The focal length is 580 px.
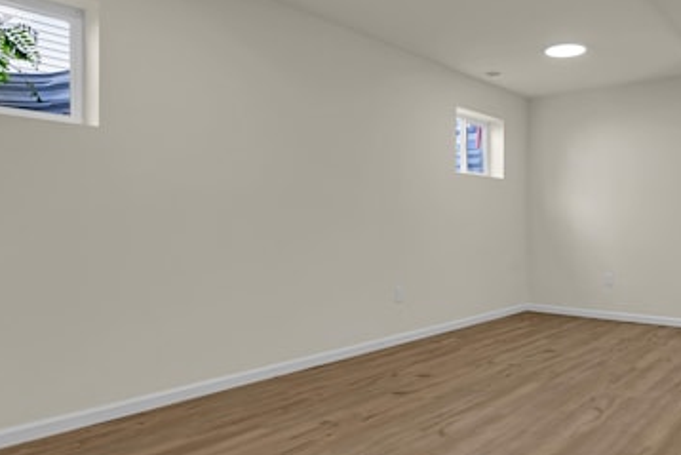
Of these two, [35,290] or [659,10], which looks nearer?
[35,290]

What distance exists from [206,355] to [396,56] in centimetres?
286

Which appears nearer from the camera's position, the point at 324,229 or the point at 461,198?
the point at 324,229

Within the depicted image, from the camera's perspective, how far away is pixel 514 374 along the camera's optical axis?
3.87 m

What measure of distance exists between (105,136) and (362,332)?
2.34 meters

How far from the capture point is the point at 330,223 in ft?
14.4

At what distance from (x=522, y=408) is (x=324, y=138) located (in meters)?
2.36

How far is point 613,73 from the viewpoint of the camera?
5244 millimetres

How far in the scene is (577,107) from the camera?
6040 mm

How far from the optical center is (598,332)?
515 cm

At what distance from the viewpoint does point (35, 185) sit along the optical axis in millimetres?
3073

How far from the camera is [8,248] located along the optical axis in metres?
3.01

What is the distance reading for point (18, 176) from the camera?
119 inches

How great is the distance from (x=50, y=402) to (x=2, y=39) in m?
1.80

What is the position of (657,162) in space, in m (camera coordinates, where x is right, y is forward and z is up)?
(3.24, 5.42, 0.67)

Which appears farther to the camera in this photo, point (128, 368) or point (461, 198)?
point (461, 198)

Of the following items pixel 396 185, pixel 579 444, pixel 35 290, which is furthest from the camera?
pixel 396 185

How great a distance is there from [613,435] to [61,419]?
273 cm

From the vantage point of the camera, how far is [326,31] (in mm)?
4356

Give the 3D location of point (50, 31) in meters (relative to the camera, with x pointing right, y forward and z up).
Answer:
(-1.45, 3.27, 1.01)

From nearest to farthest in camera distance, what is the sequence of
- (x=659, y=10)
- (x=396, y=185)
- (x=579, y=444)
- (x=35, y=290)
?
(x=579, y=444), (x=35, y=290), (x=659, y=10), (x=396, y=185)

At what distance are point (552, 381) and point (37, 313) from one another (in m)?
2.94

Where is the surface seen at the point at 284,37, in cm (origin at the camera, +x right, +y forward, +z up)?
(-36, 409, 131)
